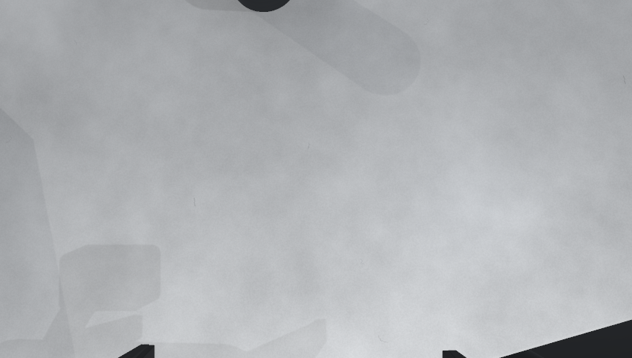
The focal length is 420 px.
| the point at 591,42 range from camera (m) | 0.252 |
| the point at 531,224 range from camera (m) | 0.239 |
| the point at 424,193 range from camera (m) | 0.244 |
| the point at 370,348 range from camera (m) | 0.233 |
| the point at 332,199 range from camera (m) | 0.245 |
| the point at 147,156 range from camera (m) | 0.251 |
